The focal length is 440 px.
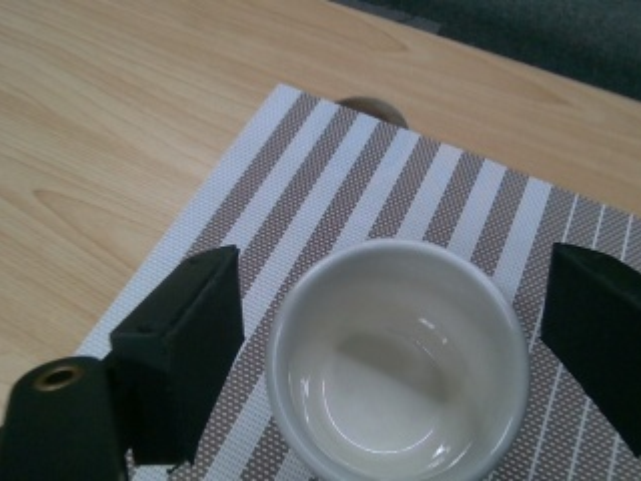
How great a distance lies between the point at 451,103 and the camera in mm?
224

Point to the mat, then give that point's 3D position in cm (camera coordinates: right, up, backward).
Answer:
(573,215), at (11.7, 1.2, -19.1)

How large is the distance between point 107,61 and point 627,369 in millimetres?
278

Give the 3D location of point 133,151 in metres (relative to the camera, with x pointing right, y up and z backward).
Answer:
(-0.092, 0.044, -0.223)

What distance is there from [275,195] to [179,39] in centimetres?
12.3

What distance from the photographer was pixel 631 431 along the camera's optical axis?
6.7 cm

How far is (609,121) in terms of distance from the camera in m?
0.213

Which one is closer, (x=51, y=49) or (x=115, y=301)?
(x=115, y=301)

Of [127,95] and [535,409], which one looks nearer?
[535,409]

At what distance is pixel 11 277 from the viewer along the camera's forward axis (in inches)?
7.75

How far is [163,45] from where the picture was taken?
255 mm

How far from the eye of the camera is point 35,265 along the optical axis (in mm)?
199

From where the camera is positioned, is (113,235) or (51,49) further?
(51,49)

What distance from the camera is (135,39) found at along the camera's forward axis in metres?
0.259

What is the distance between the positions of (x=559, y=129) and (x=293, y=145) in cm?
13.6

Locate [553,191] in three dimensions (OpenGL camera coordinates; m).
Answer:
(0.111, 0.023, -0.197)

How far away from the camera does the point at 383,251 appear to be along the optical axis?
0.336ft

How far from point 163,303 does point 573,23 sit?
1432mm
